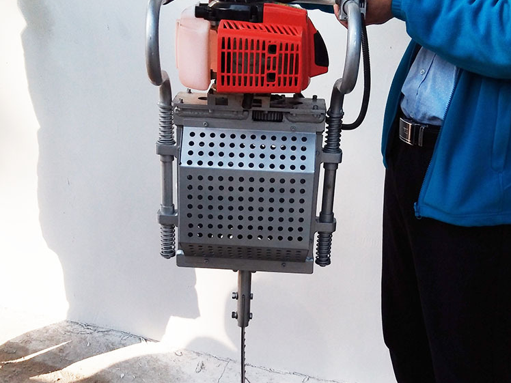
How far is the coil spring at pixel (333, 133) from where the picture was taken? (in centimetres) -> Its depth is about 234.0 centimetres.
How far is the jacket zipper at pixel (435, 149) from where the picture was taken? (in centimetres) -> Its depth is about 234.6 centimetres.
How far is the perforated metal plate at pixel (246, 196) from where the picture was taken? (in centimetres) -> Its depth is about 228.1 centimetres.
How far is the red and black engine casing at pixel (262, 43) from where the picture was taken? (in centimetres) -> Its depth is about 215.7 centimetres.
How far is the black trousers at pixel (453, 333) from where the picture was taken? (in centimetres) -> Its depth is about 249.3 centimetres.
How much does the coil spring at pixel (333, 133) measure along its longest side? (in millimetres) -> It comes to about 90 millimetres.
